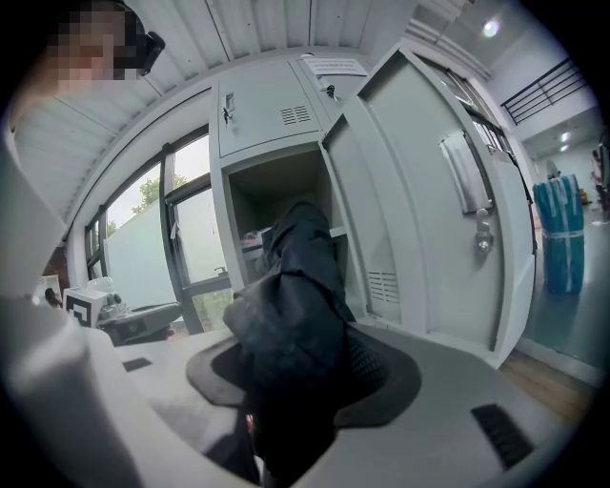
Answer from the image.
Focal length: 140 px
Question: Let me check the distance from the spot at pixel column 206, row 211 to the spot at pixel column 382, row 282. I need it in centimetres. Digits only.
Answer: 120.8

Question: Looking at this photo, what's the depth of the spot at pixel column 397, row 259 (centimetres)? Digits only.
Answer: 19.6

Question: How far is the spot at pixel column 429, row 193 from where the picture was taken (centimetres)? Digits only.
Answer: 14.2

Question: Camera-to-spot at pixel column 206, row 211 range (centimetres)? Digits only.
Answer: 96.8

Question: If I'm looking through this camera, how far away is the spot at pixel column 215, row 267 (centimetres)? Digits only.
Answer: 97.2

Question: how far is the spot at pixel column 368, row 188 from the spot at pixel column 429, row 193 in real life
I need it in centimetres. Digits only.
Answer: 10.5

